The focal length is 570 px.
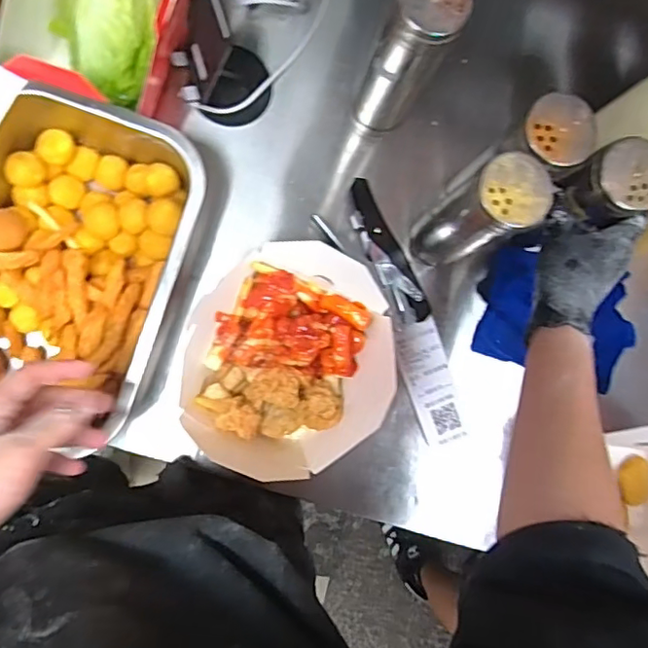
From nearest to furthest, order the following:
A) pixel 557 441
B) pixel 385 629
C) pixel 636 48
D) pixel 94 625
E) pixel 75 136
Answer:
1. pixel 94 625
2. pixel 557 441
3. pixel 75 136
4. pixel 636 48
5. pixel 385 629

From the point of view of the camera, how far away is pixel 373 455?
63.7cm

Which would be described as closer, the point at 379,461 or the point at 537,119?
the point at 537,119

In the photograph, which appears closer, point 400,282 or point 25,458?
point 25,458

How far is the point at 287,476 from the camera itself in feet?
1.734

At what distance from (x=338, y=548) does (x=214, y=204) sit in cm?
100.6

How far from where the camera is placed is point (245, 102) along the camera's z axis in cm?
62.3

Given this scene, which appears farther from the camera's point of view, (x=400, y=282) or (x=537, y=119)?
(x=400, y=282)

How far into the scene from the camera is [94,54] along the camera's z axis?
1.803ft

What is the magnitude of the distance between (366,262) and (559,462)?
0.297m

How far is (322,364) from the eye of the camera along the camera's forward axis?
0.585m

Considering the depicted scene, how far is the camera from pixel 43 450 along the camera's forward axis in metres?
0.348

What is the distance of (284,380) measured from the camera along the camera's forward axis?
0.544 metres

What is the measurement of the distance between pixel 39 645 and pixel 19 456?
0.103 m

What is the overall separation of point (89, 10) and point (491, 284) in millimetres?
502

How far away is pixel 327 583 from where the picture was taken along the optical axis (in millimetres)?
1372

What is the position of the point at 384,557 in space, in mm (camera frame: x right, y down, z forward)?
(151, 578, 1412)

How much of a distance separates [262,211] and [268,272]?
659 millimetres

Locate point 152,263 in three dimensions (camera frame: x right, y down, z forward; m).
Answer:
(-0.172, -0.061, 0.571)

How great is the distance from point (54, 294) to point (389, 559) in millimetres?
1134

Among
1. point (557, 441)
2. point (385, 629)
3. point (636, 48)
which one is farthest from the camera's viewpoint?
point (385, 629)

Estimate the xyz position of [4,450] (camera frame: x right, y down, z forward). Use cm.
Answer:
(-18.7, 7.4, 33.4)

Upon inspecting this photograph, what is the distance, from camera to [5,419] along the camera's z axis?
0.360 metres
